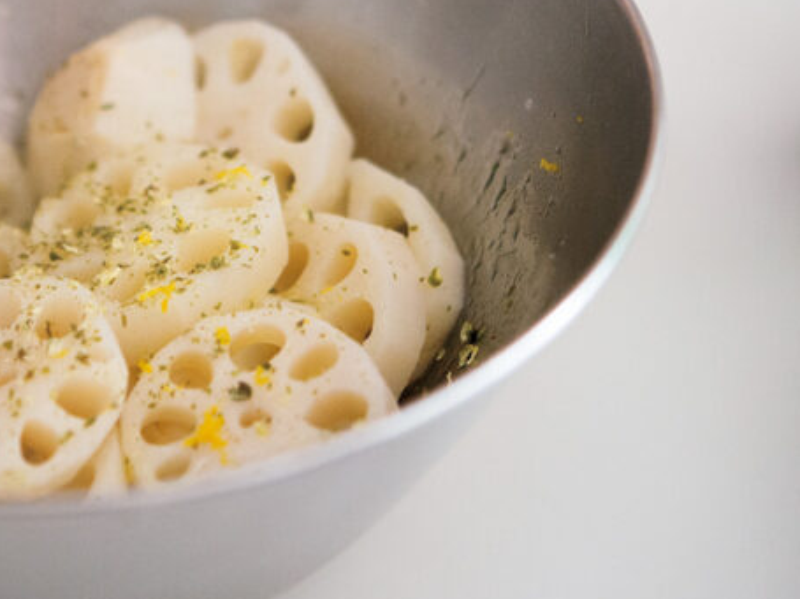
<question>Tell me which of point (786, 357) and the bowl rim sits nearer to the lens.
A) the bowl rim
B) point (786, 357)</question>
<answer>A</answer>
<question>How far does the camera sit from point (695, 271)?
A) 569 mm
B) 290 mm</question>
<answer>A</answer>
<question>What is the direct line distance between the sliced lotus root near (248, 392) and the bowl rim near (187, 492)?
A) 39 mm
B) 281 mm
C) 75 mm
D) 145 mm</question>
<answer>C</answer>
